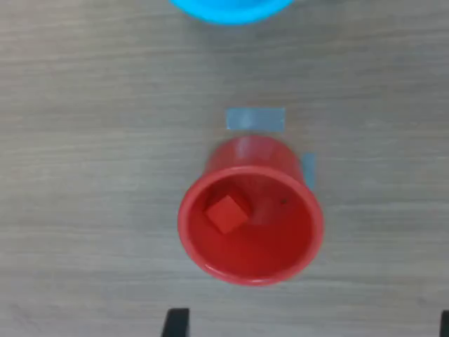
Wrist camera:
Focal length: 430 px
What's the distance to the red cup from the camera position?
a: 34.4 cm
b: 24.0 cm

a

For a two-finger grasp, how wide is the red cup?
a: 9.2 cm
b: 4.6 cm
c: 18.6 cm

a

